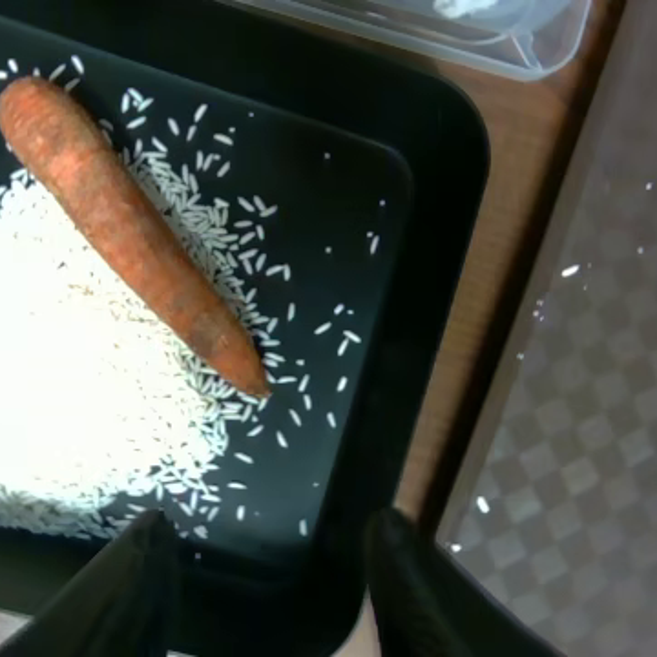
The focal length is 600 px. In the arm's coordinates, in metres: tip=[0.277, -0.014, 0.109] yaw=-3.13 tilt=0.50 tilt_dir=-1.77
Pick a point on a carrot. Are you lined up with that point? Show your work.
Carrot: pixel (52, 134)
Where the gripper would land: (225, 434)
Gap right in the image ≈ -0.053 m
Gap up in the image ≈ 0.094 m
Image right, in the arm's axes = (cos(yaw), sin(yaw)) = (cos(-3.13), sin(-3.13)) = (-1.000, -0.012)
Image up, in the arm's axes = (-sin(yaw), cos(yaw)) = (0.012, -1.000)
Move = gap right × image right + gap up × image up = -0.053 × (-1.000, -0.012) + 0.094 × (0.012, -1.000) = (0.054, -0.093) m
New position = tip + move = (0.277, -0.014) + (0.054, -0.093) = (0.331, -0.107) m
Distance to move = √(0.054² + (-0.093)²) = 0.108 m
Lined up (within 0.02 m)? 0.108 ≥ 0.02, so no
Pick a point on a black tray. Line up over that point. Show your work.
Black tray: pixel (311, 97)
Where the gripper would land: (225, 434)
Gap right in the image ≈ 0.027 m
Gap up in the image ≈ 0.117 m
Image right, in the arm's axes = (cos(yaw), sin(yaw)) = (cos(-3.13), sin(-3.13)) = (-1.000, -0.012)
Image up, in the arm's axes = (-sin(yaw), cos(yaw)) = (0.012, -1.000)
Move = gap right × image right + gap up × image up = 0.027 × (-1.000, -0.012) + 0.117 × (0.012, -1.000) = (-0.026, -0.117) m
New position = tip + move = (0.277, -0.014) + (-0.026, -0.117) = (0.251, -0.131) m
Distance to move = √((-0.026)² + (-0.117)²) = 0.120 m
Lined up to begin with (within 0.02 m)? 0.120 ≥ 0.02, so no
